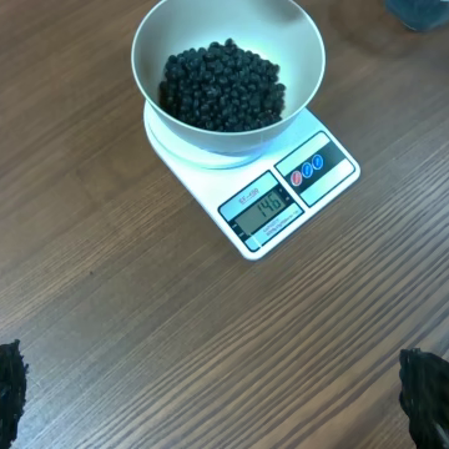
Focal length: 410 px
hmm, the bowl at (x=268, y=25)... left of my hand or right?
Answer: Right.
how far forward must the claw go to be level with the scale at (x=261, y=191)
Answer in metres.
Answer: 0.297 metres.
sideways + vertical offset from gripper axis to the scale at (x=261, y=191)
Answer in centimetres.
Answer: 3.8 centimetres to the right and 7.1 centimetres down.
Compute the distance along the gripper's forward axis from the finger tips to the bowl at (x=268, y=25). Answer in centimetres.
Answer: 37.0 centimetres.
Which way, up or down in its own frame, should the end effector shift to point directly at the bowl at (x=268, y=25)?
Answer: Up.
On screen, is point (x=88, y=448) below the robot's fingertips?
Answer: Yes.
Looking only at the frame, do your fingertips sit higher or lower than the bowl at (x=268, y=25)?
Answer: Lower.
